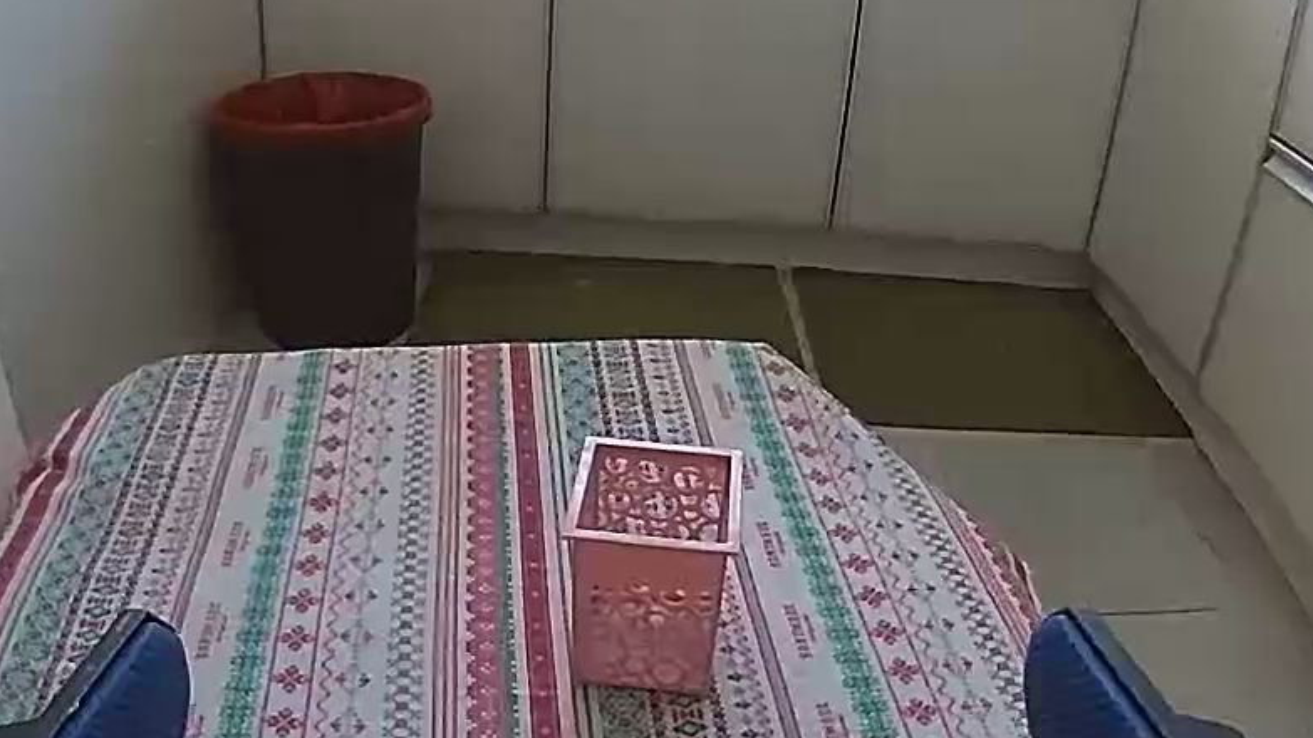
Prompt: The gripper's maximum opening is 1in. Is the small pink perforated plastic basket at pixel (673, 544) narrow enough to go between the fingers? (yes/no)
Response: No.

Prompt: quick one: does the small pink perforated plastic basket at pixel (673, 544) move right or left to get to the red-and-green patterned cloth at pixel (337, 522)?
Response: left

